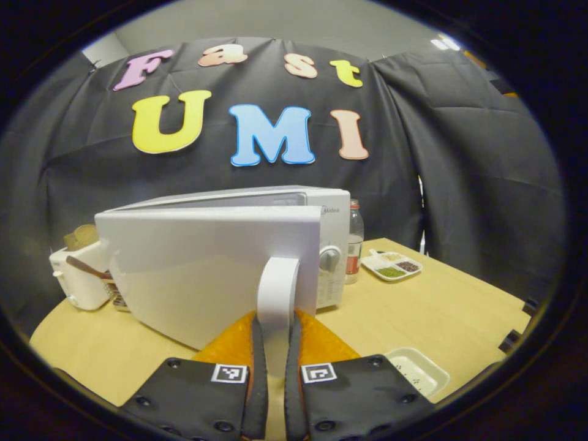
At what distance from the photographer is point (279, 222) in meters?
0.125

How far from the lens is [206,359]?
67mm

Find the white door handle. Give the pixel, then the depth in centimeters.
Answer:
[277,294], 10.8 centimeters

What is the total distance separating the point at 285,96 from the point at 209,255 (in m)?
0.915

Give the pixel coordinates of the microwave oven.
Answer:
(331,245)

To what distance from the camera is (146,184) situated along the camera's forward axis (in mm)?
556

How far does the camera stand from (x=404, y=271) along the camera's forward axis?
51.0cm

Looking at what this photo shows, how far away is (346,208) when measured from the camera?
0.320 meters

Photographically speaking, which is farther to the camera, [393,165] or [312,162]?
[393,165]

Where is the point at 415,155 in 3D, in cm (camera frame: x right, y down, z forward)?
(69.6, -41.3, 89.7)

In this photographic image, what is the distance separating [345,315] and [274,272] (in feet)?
1.080

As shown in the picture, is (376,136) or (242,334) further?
(376,136)

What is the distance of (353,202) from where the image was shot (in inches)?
17.52

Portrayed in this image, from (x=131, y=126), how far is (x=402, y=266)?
1145mm

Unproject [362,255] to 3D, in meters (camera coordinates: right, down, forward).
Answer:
(0.244, 0.138, 0.649)

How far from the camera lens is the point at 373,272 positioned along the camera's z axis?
54.4 centimetres

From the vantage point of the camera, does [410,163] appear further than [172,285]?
Yes

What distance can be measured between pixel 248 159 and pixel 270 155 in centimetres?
9.2

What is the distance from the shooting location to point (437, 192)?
813mm
